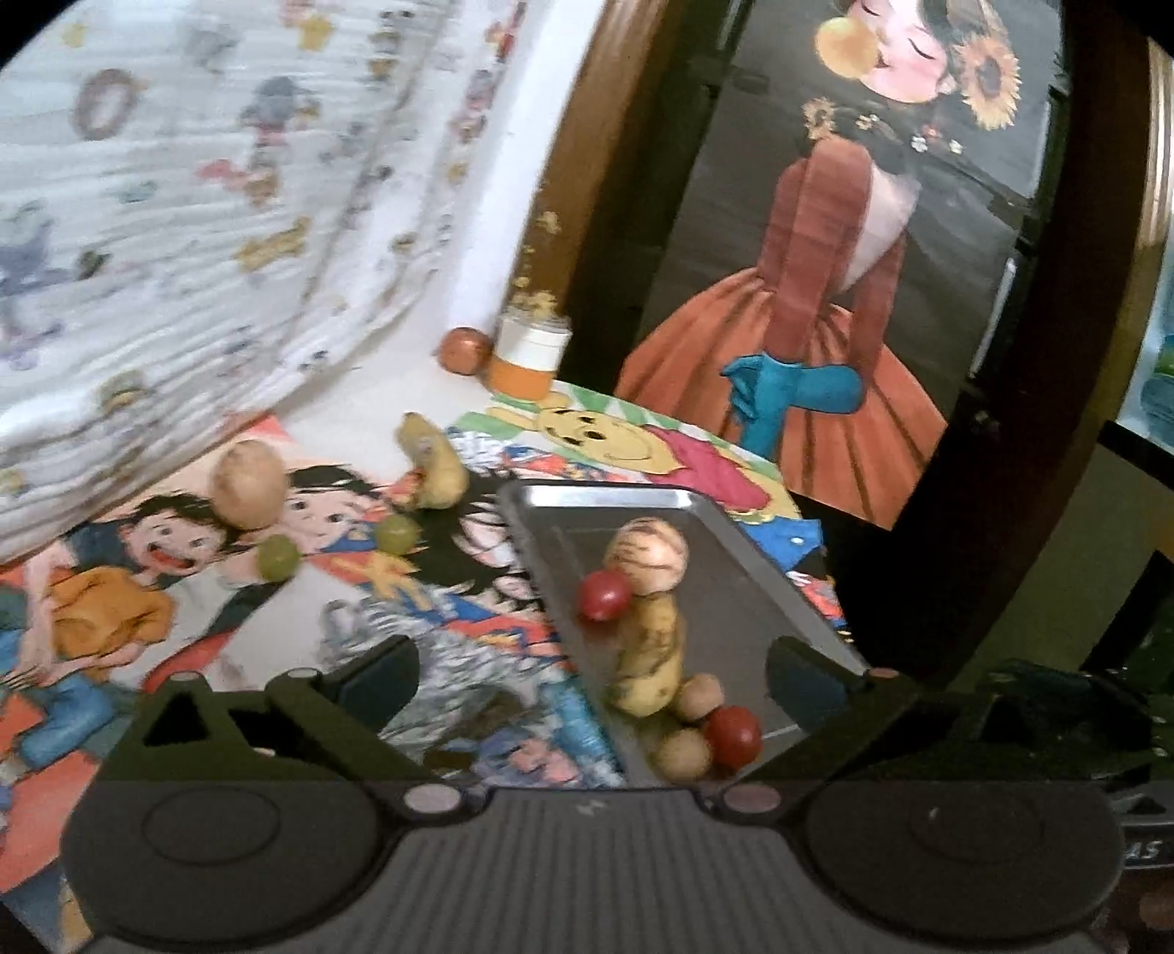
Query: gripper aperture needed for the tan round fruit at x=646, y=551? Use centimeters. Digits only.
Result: 5.0
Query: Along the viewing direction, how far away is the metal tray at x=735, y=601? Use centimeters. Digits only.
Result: 38.4
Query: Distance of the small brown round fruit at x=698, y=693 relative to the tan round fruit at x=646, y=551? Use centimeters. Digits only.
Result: 10.2
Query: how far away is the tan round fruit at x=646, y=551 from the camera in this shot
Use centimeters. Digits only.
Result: 33.4
